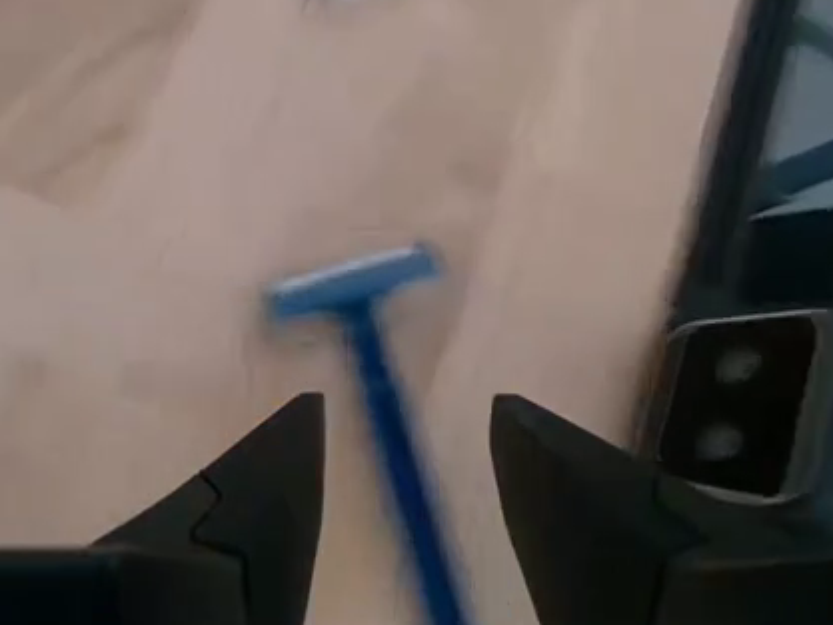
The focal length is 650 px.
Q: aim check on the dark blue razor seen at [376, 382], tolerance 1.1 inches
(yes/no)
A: Yes.
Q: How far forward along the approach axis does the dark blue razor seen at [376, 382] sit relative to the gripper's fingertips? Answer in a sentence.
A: Looking down the gripper's axis, the fingertips are behind the dark blue razor seen at [376, 382] by 4.8 centimetres.
